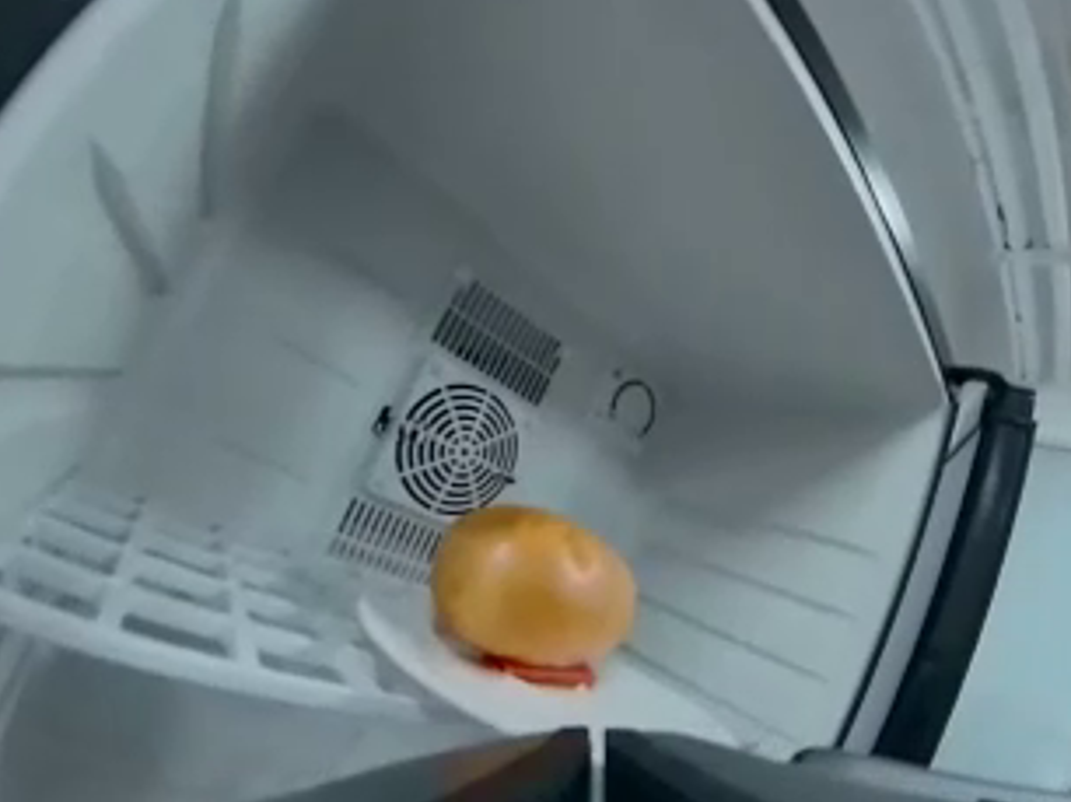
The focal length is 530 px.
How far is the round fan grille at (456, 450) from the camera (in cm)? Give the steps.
Physical size ~ 7.5 cm
Edge pixels: (397, 450), (516, 450)
Size in the image = 516 - 397 = 119 px
Distance = focal length * physical size / size in the image = 530 * 7.5 / 119 = 33.4 cm
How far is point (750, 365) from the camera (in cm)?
34.8
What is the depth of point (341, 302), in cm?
25.7
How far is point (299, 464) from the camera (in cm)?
25.8
